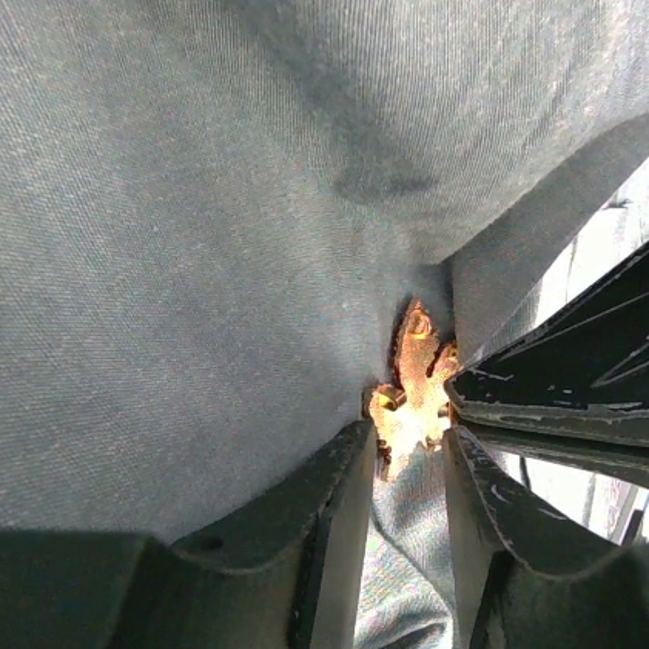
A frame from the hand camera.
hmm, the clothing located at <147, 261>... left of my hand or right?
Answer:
Left
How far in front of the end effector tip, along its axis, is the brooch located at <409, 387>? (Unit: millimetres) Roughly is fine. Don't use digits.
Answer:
Sixteen millimetres
